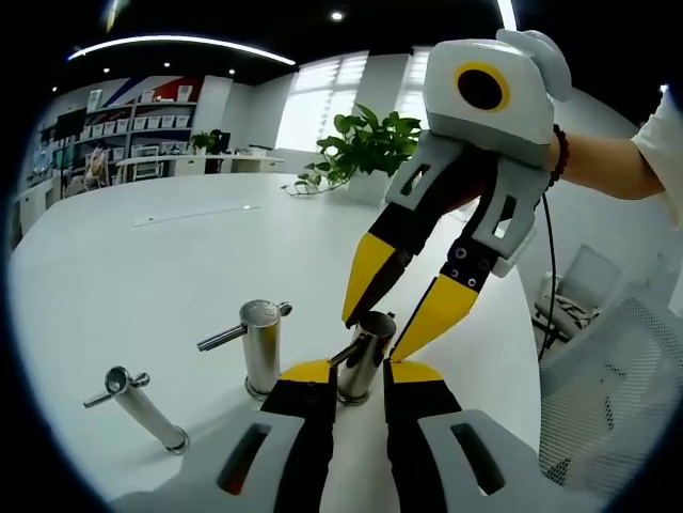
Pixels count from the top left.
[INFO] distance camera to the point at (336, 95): 109.3 inches
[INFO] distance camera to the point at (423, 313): 3.7 inches
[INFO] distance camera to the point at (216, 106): 131.5 inches
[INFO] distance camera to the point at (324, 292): 9.3 inches
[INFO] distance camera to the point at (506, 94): 2.5 inches
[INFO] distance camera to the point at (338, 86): 106.9 inches
